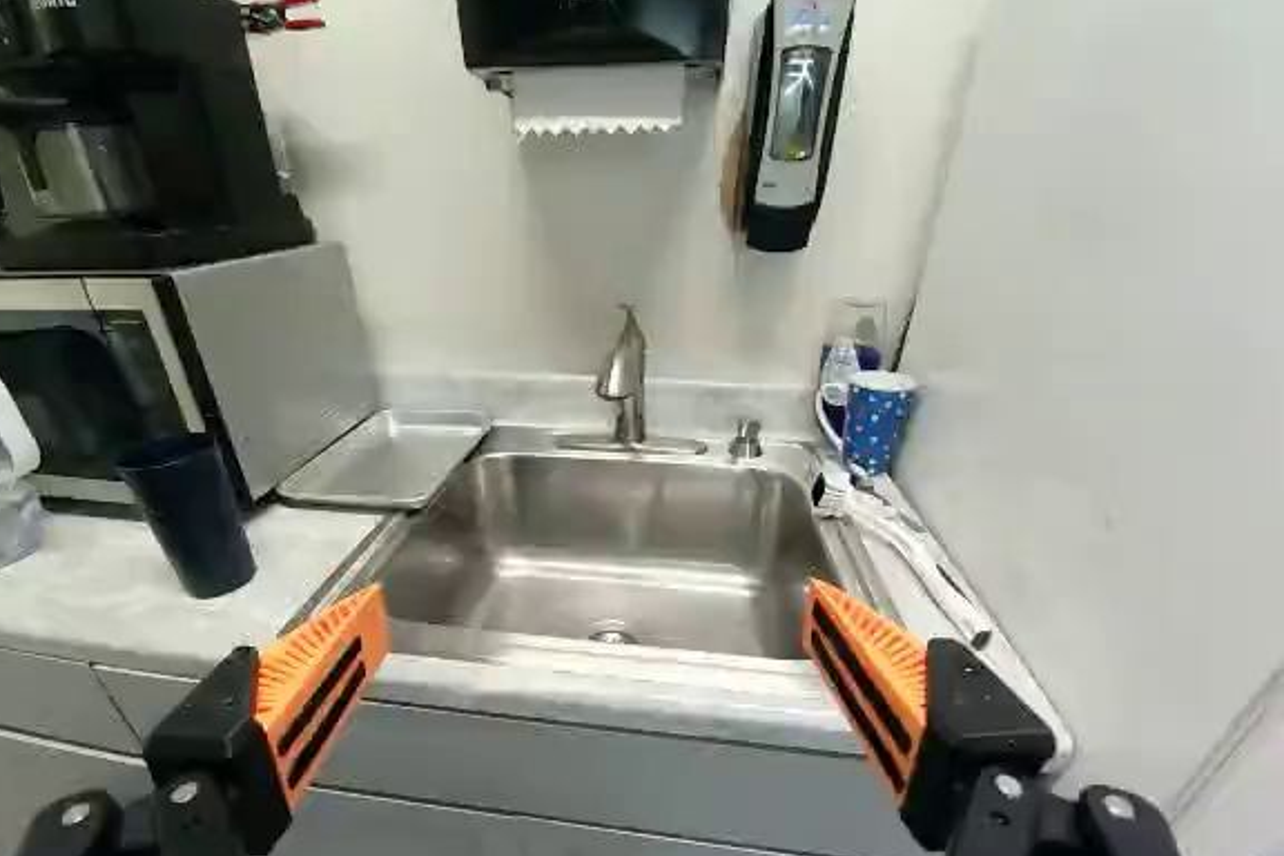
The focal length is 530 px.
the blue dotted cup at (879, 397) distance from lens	75.6 cm
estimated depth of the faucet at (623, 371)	67.5 cm
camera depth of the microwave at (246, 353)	68.2 cm
